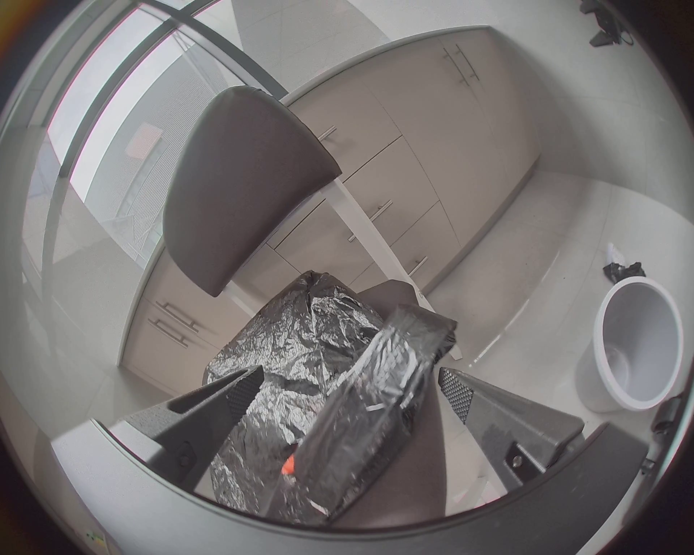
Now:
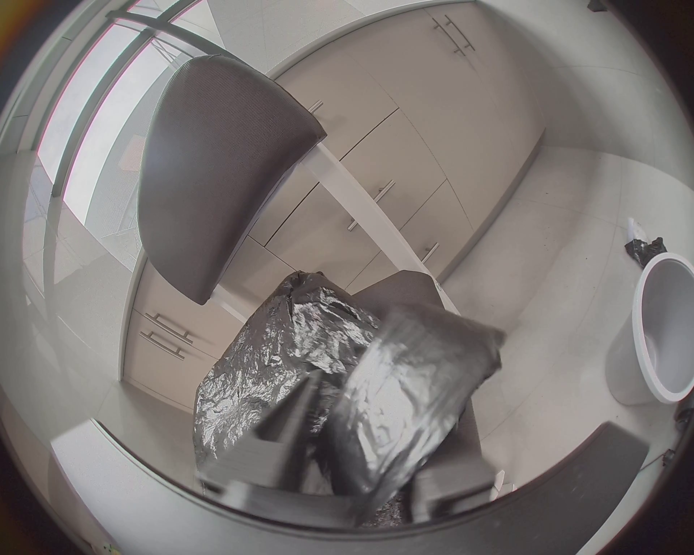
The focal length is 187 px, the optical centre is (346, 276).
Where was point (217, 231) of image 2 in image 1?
[243, 236]
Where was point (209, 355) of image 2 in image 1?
[211, 344]
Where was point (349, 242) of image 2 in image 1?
[348, 251]
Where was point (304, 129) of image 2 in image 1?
[324, 168]
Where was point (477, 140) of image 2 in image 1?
[470, 165]
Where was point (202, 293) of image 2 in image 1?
[216, 287]
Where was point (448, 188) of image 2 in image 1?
[439, 209]
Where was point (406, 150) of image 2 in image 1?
[404, 174]
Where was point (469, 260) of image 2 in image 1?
[456, 273]
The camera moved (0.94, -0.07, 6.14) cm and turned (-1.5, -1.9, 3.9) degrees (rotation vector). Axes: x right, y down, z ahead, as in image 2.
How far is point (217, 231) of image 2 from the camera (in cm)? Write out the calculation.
Same point in image 1: (243, 236)
Lens distortion: too large to triangulate
Depth by eye ≈ 20.3 cm
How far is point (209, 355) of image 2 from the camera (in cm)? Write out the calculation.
Same point in image 1: (211, 344)
Lens distortion: too large to triangulate
Depth by eye ≈ 43.9 cm
